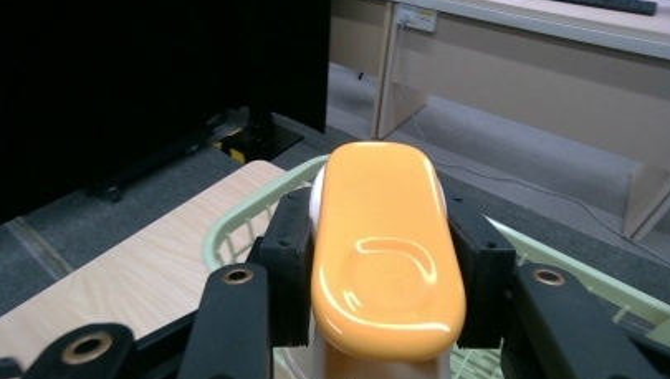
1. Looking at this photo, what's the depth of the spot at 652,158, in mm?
1220 mm
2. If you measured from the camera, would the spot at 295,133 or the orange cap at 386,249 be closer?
the orange cap at 386,249
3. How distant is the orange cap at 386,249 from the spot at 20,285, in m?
1.498 m
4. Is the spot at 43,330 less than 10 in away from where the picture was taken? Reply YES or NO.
NO
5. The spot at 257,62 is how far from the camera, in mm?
1450 mm
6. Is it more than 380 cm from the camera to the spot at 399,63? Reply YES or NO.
NO
